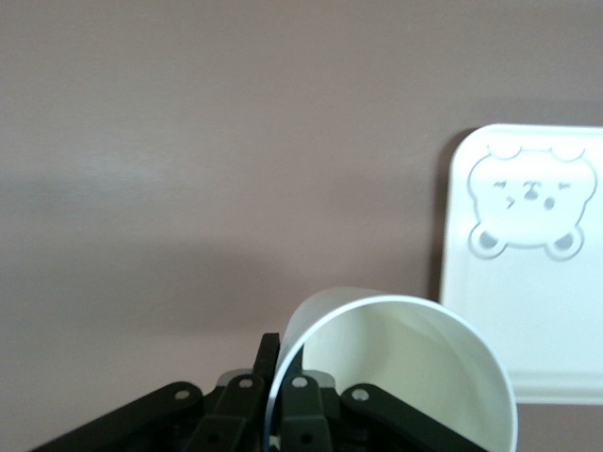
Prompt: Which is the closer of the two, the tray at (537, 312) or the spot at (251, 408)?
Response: The spot at (251, 408)

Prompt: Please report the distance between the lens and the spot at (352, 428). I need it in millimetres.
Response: 106 mm

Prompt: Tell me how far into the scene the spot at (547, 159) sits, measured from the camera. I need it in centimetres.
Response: 28.2 cm

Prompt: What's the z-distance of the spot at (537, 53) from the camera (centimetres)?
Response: 27.4 cm

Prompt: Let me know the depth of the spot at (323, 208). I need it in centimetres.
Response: 28.6 cm

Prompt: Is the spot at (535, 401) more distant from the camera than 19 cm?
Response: Yes

